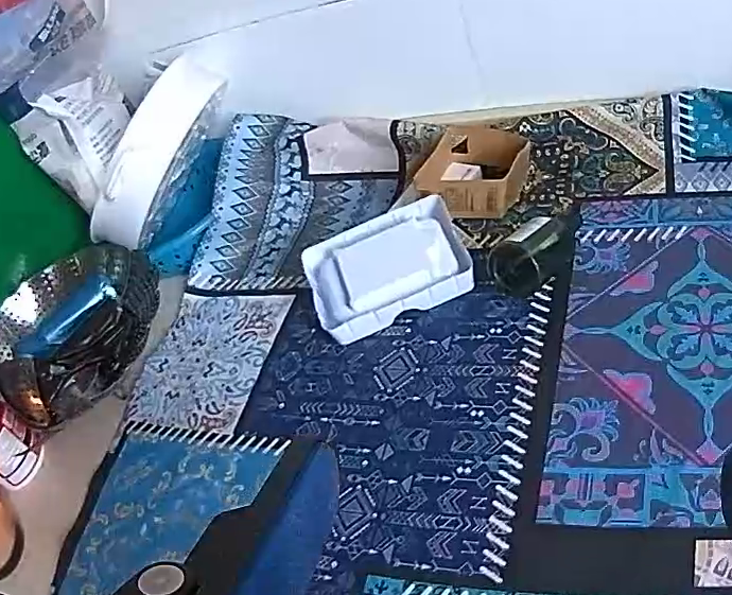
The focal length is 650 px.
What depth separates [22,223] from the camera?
1.885 feet

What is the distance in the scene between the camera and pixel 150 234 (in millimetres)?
571

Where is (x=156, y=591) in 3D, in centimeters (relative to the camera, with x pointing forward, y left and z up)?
(8.1, 3.1, -4.0)

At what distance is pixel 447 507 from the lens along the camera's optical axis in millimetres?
355

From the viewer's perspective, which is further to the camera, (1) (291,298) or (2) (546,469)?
(1) (291,298)

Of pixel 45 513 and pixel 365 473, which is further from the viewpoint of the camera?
pixel 45 513

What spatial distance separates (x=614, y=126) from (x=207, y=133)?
0.396m

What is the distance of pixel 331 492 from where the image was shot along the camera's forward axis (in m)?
0.116

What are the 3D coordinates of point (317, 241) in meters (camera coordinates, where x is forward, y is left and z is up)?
(0.579, 0.043, 0.049)

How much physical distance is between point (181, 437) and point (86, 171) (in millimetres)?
241

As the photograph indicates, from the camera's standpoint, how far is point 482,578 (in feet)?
1.041

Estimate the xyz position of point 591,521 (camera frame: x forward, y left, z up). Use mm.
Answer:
(314, -114, -119)

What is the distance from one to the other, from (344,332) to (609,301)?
0.185m

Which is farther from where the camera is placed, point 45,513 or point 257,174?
point 257,174

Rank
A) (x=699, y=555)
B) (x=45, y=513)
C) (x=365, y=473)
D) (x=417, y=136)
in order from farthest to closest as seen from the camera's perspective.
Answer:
(x=417, y=136)
(x=45, y=513)
(x=365, y=473)
(x=699, y=555)

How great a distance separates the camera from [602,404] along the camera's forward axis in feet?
1.185

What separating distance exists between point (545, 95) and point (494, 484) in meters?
0.336

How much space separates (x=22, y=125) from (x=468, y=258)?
0.403m

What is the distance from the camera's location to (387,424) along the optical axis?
0.412 metres

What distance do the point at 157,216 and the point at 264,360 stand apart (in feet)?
0.569

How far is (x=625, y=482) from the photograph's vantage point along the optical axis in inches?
12.67

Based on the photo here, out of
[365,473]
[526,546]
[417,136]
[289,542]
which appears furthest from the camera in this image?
[417,136]

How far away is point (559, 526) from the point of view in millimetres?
320
